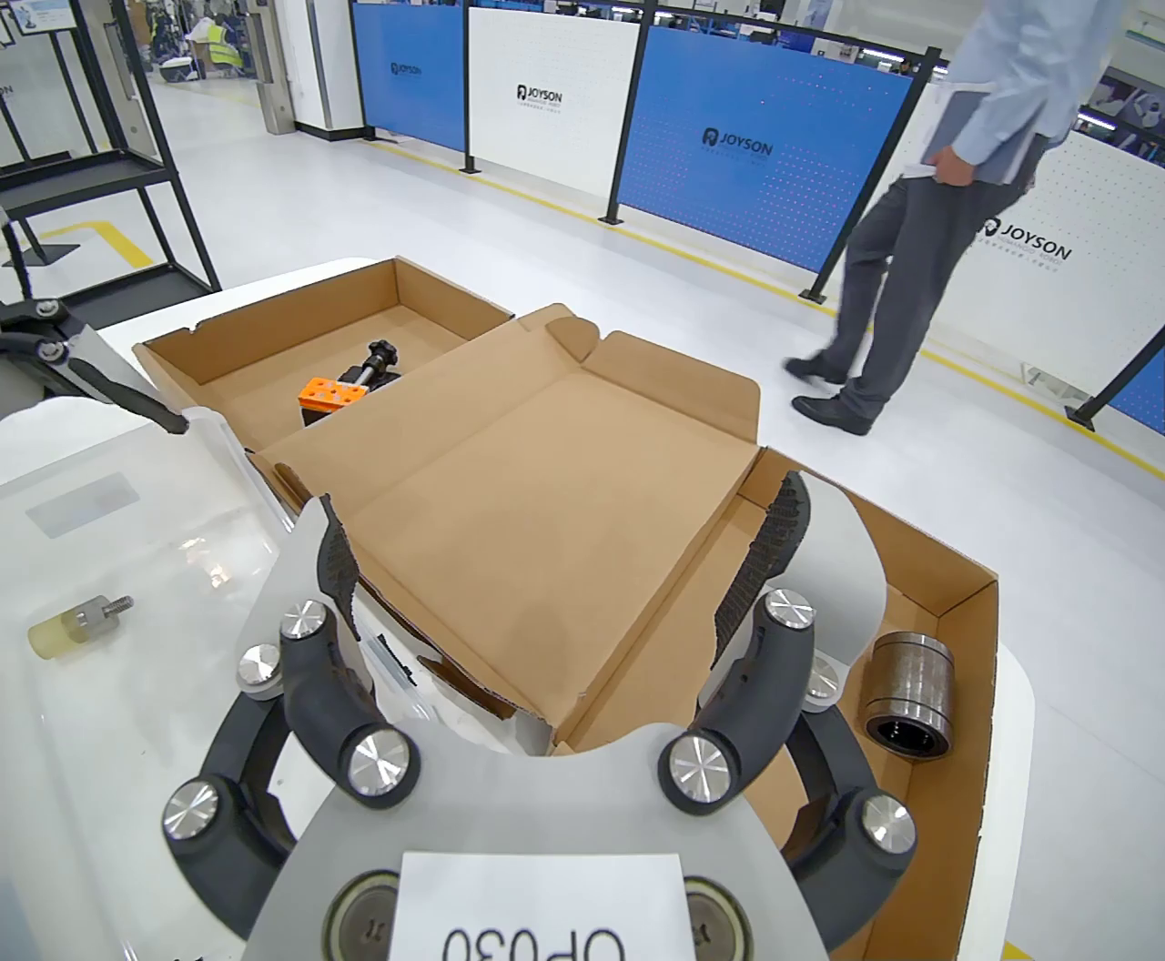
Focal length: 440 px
1. i wonder if the steel bearing is wider than 1 in
Yes
2. What's the physical length of the steel bearing, in inches? Answer in a sentence.
Judging from the image, the steel bearing is about 3.3 in long.
3. how far apart the small cream stud at (78,623) and the steel bearing at (907,697)
Answer in inches. Reply in plain English.
Straight-line distance, the small cream stud to the steel bearing: 22.2 in.
